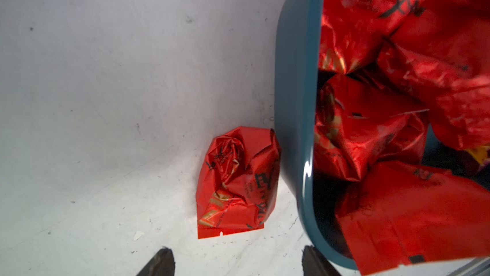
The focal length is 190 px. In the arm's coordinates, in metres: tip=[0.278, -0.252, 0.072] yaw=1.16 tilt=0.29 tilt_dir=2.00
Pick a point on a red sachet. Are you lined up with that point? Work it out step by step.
Red sachet: at (238, 181)
Going straight down, the gripper lands at: (219, 220)
Offset right in the picture ~ 0.009 m
Offset up in the picture ~ 0.026 m
Picture right, in the arm's axes = (cos(yaw), sin(yaw)) = (cos(1.16), sin(1.16)) = (0.399, 0.917)
Picture up, in the arm's axes = (-sin(yaw), cos(yaw)) = (-0.917, 0.399)
Move = offset right * picture right + offset up * picture up = 0.009 * (0.399, 0.917) + 0.026 * (-0.917, 0.399) = (-0.020, 0.019) m
New position = tip + move = (0.278, -0.252) + (-0.020, 0.019) = (0.258, -0.233) m
Length of the move = sqrt((-0.020)**2 + 0.019**2) = 0.028 m
Lined up (within 0.02 m)? 0.028 >= 0.02, so no
